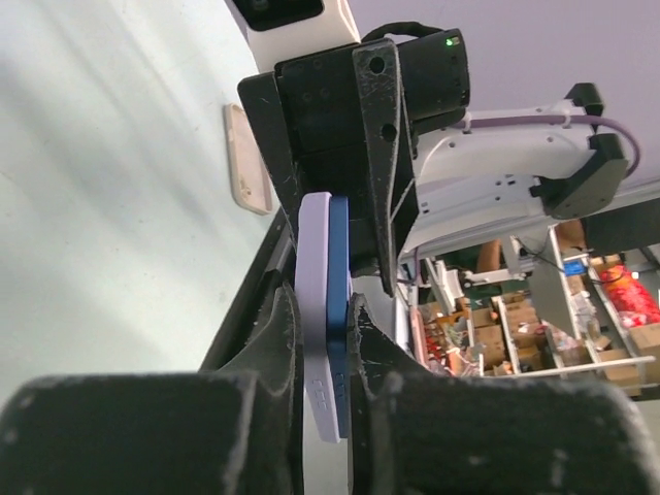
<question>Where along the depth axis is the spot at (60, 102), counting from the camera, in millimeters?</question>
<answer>Roughly 326 mm.</answer>
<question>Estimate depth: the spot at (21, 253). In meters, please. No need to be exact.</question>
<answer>0.27 m, roughly.</answer>
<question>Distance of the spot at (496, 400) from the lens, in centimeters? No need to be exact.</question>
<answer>I'd estimate 3 cm.</answer>
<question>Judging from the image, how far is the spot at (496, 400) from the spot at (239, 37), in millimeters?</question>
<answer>729 mm</answer>
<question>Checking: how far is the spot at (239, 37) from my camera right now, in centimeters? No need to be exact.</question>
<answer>About 65 cm.</answer>
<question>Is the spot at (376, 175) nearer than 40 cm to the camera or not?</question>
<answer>yes</answer>
